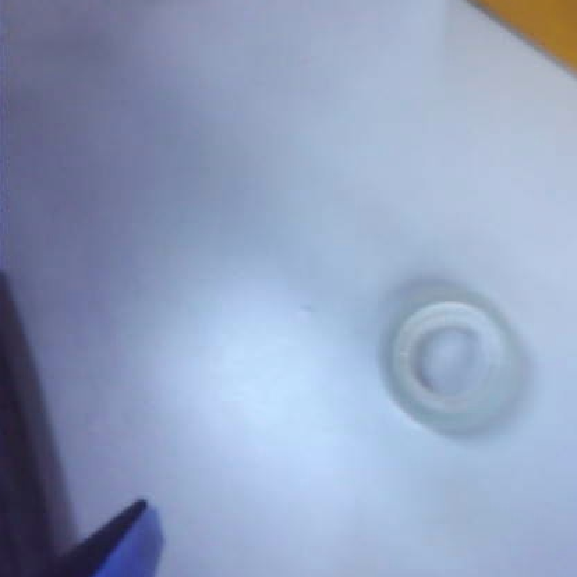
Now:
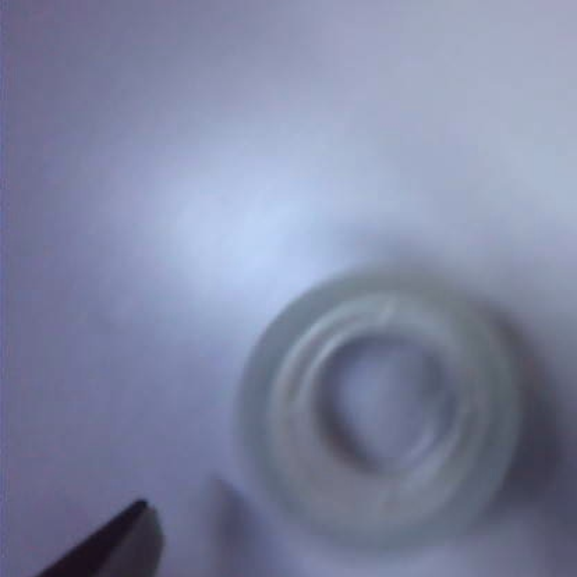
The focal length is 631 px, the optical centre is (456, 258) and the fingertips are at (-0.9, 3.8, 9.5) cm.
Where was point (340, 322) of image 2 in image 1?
[427, 317]
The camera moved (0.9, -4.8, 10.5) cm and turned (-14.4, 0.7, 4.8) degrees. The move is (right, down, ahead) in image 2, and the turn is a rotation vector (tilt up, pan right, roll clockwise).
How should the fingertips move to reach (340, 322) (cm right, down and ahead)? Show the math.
In image 1: (427, 317)
Lens distortion: small
With the camera's turn undone = (427, 317) rotated by (14.4, -0.7, -4.8) degrees = (417, 160)
Shift in y = 160 − 322 = -162 px
Pixels from centre = 160 − 258 = -98 px
Depth = (focal length × move down − pixels from centre × move ahead) / shift = (631 × (-4.8) − (-98) × 10.5) / (-162) = (-3028.8 − (-1029)) / (-162) = -1999.8 / (-162) = 12.3 cm
Right of the camera = (x − centre x) × depth / focal length = (340 − 456) × 12.3 / 631 = -2.3 cm
Down from the camera = (y − centre y) × depth / focal length = (322 − 258) × 12.3 / 631 = 1.2 cm
Offset = (right, down, depth) − fingertips = (-2.3, 1.2, 12.3) − (-0.9, 3.8, 9.5) = (-1.4, -2.6, 2.8) cm
If I closed now, would that point be between the fingertips? no
